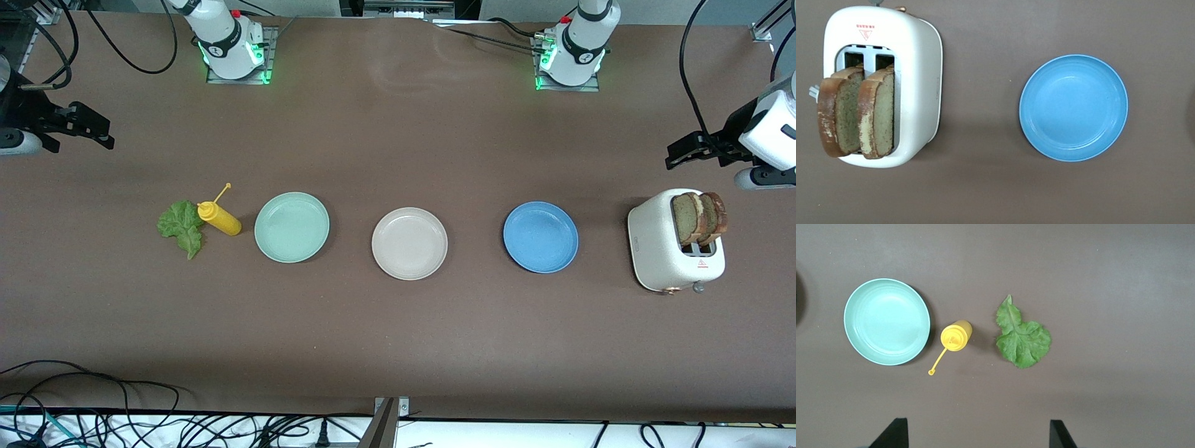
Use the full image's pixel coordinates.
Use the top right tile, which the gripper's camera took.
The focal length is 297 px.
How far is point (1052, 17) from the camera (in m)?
0.529
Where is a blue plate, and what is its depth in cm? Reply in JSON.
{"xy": [1074, 108], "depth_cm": 55.7}
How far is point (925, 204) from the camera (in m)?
0.605
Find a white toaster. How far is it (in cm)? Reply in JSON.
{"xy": [915, 88], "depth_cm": 40.5}
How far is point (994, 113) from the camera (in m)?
0.565
